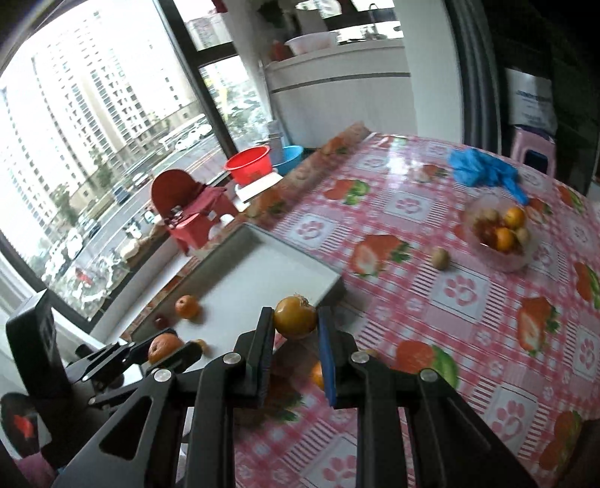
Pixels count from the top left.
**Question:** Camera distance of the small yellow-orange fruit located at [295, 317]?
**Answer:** About 11.1 cm from the camera.

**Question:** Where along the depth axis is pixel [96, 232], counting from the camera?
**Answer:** I'd estimate 141.4 cm.

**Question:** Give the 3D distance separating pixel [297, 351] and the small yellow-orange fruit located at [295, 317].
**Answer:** About 16.8 cm, straight-line.

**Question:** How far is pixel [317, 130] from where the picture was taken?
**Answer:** Estimated at 162.1 cm.

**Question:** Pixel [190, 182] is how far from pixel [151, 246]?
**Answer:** 51.4 cm or so.

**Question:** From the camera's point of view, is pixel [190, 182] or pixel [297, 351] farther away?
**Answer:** Pixel [190, 182], I'd say.

